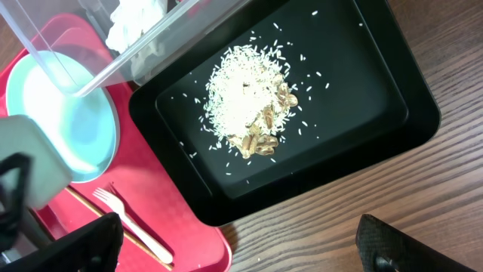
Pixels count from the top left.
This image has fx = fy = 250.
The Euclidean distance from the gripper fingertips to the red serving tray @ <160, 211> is 30.2 centimetres.
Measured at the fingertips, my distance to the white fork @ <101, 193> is 35.1 centimetres.
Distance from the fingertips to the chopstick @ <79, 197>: 39.4 centimetres.
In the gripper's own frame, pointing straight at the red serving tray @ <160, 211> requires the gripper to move down.
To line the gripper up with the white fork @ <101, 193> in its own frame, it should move 21.2 centimetres to the left and 16.4 centimetres down.
